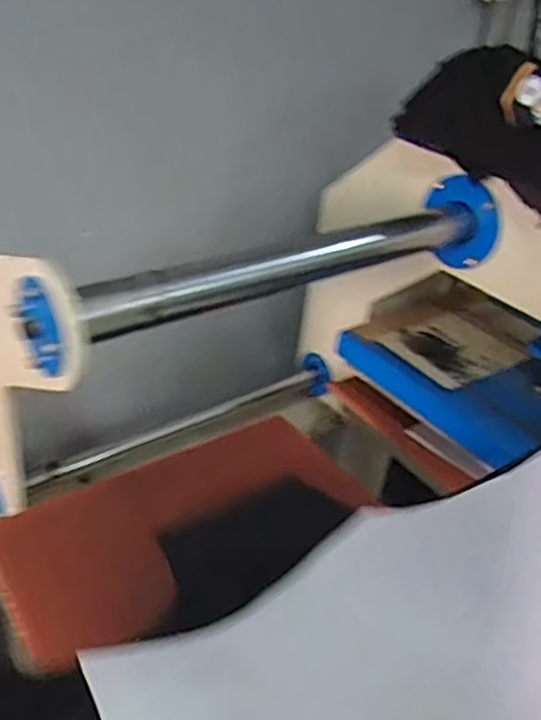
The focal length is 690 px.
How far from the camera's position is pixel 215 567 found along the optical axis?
0.761m

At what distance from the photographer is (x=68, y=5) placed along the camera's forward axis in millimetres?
1232

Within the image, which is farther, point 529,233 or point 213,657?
point 529,233

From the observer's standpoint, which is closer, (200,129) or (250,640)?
(250,640)

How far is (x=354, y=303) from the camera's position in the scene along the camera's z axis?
1111 millimetres

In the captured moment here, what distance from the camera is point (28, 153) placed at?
1.279 m

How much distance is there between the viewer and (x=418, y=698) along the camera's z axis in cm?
34.8

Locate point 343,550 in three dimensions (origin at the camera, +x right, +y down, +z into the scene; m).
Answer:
(0.062, 0.162, 0.593)

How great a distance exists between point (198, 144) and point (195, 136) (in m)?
0.017

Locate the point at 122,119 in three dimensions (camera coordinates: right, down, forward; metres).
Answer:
(-0.277, -0.451, 1.283)

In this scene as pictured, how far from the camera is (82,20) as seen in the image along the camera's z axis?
48.94 inches

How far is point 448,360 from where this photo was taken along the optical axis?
0.936 meters

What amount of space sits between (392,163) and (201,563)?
1.882 feet

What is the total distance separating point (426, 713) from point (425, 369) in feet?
1.973

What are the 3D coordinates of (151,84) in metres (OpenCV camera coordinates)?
(-0.223, -0.516, 1.280)

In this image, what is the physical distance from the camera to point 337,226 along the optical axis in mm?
1078

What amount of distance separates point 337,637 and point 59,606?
38.7cm

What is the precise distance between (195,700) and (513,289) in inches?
24.82

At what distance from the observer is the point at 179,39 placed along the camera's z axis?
4.167 feet

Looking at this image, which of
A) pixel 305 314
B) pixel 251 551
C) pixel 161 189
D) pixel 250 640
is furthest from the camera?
pixel 161 189

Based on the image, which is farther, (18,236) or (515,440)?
(18,236)

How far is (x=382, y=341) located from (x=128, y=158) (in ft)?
2.158

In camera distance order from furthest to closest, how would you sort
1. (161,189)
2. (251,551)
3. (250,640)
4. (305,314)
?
(161,189) > (305,314) > (251,551) > (250,640)
